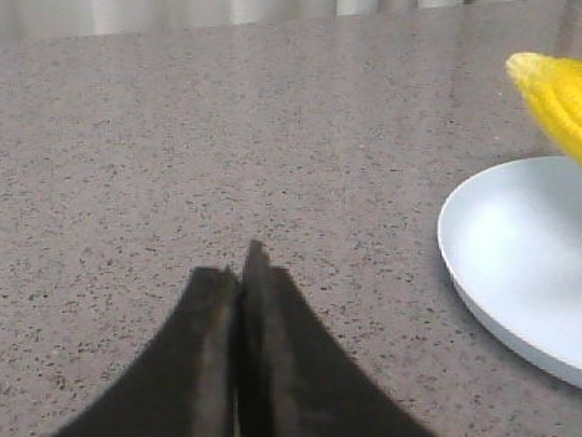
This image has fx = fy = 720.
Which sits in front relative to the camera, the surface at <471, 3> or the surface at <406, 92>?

surface at <406, 92>

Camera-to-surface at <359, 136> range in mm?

505

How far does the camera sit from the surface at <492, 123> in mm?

522

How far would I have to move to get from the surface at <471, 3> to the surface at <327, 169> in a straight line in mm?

356

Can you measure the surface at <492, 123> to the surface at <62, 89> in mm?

332

